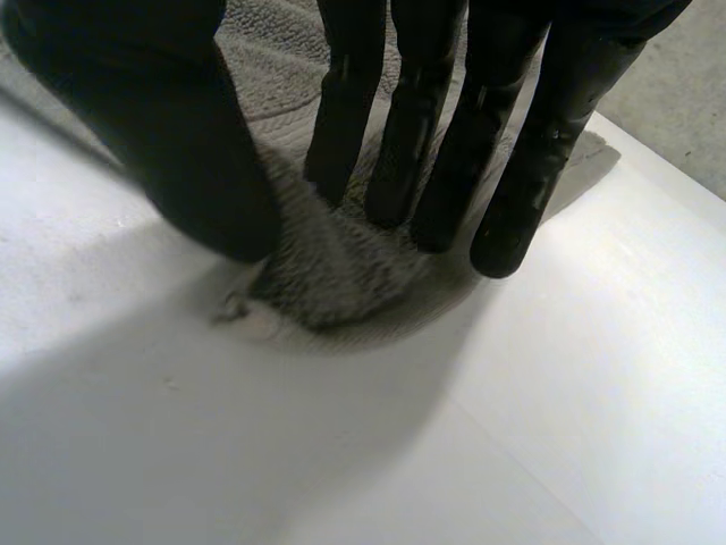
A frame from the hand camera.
Given pixel (112, 221) and the table at (567, 397), return the one closer to the camera.
Answer: Pixel (112, 221)
Pixel (260, 393) is it farther from camera than pixel (651, 265)?
Answer: No
Okay, pixel (529, 253) versus pixel (183, 503): which one's closer to the camera?
Answer: Pixel (183, 503)
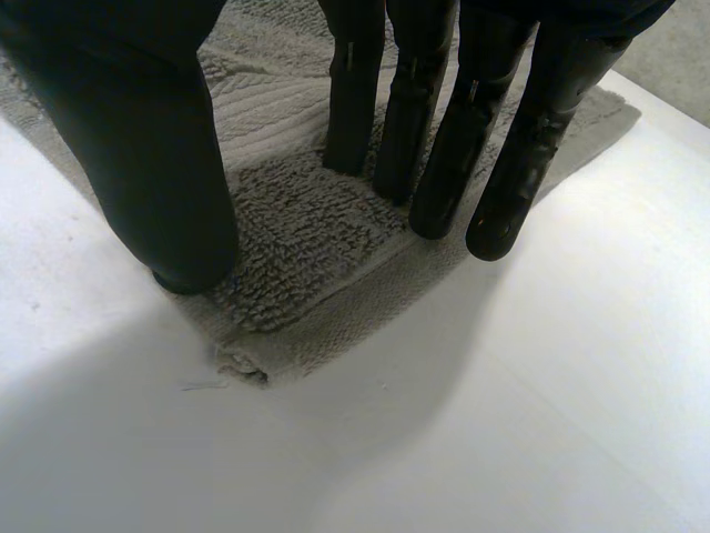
Given pixel (479, 373) and pixel (566, 213), return the one closer to the camera.
Answer: Pixel (479, 373)
Pixel (631, 476) is it farther from camera than pixel (17, 380)?
Answer: Yes
